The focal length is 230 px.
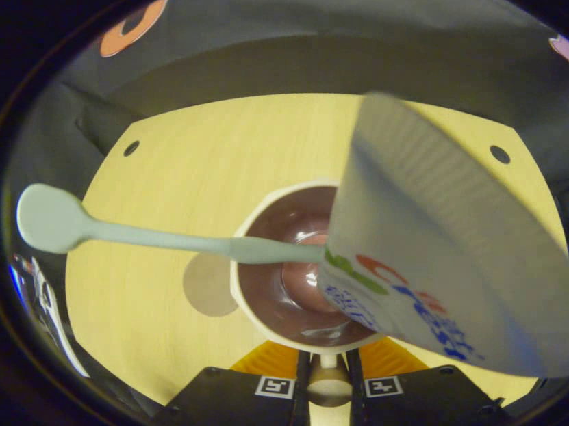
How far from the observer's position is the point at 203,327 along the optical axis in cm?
23.7

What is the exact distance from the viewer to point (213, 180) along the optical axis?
33.8 centimetres

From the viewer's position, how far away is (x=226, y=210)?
0.31 meters

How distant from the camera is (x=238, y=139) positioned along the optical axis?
1.229ft

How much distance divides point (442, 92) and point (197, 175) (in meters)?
0.52

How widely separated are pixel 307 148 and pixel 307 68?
0.22 m

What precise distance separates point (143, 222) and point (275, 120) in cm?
31.9

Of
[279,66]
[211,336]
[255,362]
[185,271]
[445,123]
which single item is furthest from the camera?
[279,66]

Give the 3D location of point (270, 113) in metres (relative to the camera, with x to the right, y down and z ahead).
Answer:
(-0.039, -0.227, 0.399)

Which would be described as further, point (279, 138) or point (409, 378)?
point (279, 138)

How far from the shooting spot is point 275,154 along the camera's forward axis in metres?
0.34

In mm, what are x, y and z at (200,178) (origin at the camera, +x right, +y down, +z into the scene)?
(-143, -67, 347)

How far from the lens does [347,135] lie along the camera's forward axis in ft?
1.11

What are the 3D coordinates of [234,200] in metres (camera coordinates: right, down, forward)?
(-0.073, -0.020, 0.312)

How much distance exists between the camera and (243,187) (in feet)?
1.05

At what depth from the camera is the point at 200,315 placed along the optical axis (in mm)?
245

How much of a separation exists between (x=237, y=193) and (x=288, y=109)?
22.8 cm

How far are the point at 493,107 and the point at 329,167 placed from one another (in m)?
0.44

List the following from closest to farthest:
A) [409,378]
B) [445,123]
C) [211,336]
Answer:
[409,378]
[211,336]
[445,123]

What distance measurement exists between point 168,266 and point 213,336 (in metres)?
0.13

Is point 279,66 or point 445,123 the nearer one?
point 445,123

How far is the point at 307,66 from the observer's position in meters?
0.35
